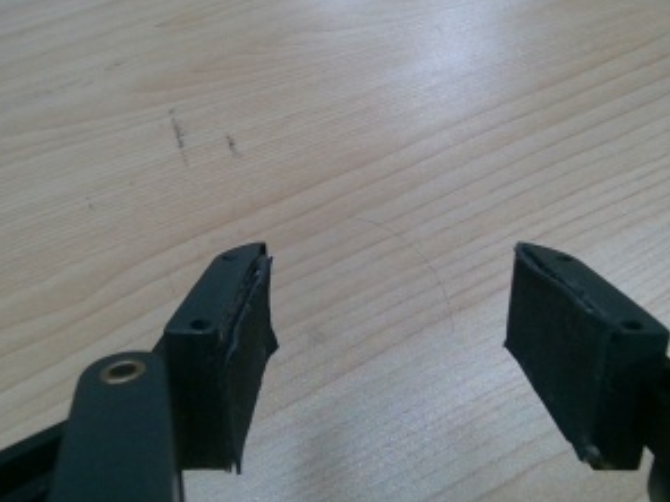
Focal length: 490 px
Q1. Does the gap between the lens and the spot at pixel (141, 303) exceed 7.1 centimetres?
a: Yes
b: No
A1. a

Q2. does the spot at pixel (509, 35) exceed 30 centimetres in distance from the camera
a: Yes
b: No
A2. b

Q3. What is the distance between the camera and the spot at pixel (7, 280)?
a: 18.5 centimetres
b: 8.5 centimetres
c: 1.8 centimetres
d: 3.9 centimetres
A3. a

